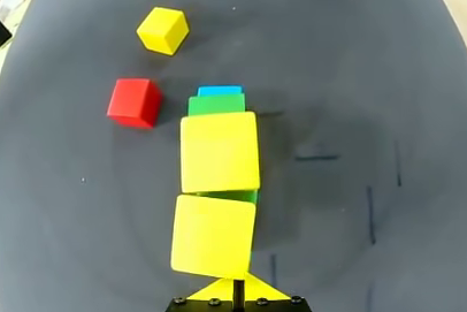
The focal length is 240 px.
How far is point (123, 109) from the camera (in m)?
0.15
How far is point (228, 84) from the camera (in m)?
0.18
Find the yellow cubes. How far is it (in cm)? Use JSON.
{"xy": [220, 151], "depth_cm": 9.1}
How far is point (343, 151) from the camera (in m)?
0.18
